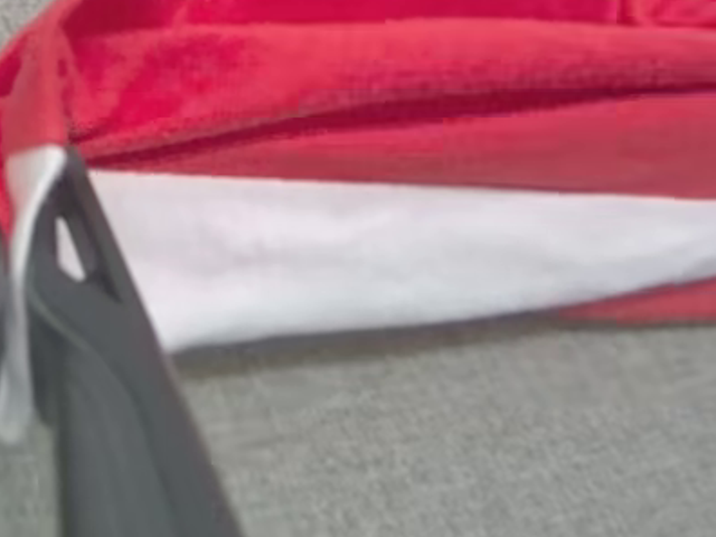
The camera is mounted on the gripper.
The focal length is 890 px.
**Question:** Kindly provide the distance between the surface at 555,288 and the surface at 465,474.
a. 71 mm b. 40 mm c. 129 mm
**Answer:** b

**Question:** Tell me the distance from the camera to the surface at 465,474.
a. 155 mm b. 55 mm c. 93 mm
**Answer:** a

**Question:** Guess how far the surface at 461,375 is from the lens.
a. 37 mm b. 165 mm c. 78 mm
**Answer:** b

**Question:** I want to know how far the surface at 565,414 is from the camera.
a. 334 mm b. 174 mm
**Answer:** b

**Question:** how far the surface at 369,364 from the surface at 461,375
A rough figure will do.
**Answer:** 18 mm.

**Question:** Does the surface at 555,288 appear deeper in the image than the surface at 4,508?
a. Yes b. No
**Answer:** a

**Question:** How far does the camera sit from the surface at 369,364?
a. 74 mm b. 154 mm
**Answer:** b

